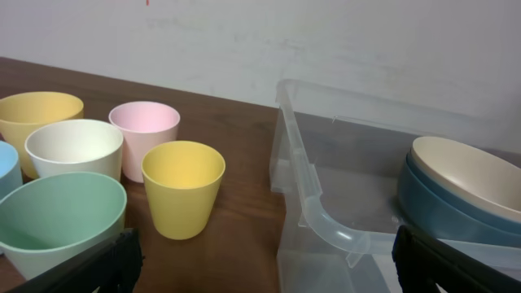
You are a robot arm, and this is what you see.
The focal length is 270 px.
- the blue bowl at column 435, row 216 left-right relation to gripper: Right.
- remaining TCP advance to the blue bowl at column 435, row 216: 17.9 centimeters.
- the yellow cup at column 183, row 166 depth along approach from the fingertips: 18.2 centimeters.
- forward end effector travel left to the white bowl at column 476, row 175: 26.4 centimeters.
- lateral gap from the gripper to the white bowl at column 476, row 175: Right: 32.1 centimeters.
